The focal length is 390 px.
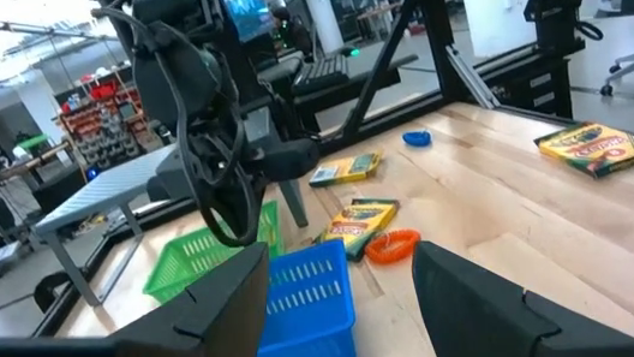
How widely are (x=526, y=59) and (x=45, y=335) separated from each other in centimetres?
93.5

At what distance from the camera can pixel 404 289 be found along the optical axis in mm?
346

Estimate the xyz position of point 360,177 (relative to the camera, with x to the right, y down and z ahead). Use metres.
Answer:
(0.066, -0.002, 0.595)

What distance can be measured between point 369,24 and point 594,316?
13.268ft

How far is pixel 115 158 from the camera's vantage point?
4.183 metres

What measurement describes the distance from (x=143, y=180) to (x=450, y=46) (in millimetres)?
587

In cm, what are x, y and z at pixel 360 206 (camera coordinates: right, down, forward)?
(5.5, 3.5, 49.5)

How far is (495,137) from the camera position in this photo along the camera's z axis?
561 millimetres

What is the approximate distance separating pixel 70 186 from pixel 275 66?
134.17 inches

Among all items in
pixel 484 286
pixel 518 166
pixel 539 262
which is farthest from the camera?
pixel 518 166

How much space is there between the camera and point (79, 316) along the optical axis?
0.516 meters

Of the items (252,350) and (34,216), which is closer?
(252,350)

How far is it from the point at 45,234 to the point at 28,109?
4473 millimetres

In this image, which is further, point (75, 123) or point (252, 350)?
point (75, 123)

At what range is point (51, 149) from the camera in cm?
395.6

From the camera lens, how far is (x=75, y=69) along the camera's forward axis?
4.029m

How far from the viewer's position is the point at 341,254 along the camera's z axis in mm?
330

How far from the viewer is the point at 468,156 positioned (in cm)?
53.8

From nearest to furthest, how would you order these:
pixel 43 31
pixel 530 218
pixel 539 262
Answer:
pixel 539 262 → pixel 530 218 → pixel 43 31

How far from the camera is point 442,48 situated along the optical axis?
0.737 m

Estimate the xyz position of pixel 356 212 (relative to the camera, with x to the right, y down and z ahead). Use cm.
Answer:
(4.8, 4.2, 48.6)

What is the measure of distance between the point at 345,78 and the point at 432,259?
1.021 meters

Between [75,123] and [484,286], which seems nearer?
[484,286]
